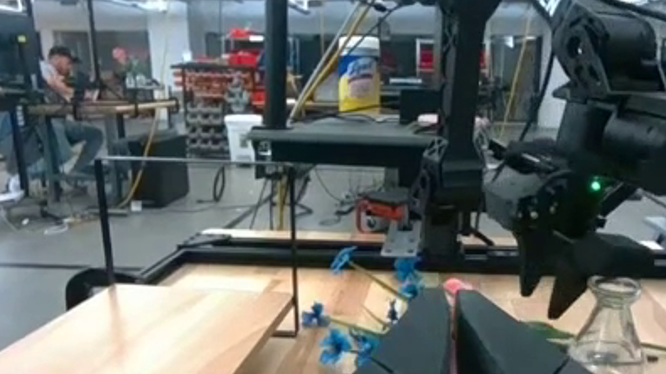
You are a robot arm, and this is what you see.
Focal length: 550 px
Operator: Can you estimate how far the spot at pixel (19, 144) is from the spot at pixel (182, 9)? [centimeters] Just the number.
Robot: 174.5
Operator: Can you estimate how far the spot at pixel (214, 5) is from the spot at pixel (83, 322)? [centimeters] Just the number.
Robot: 473.3
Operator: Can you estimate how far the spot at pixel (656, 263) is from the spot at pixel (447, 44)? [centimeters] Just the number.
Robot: 50.5
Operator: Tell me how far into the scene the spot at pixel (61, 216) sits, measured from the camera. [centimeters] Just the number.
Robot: 420.7
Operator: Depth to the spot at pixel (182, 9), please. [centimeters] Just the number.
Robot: 497.5
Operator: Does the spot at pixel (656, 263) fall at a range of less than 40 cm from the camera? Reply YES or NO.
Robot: NO
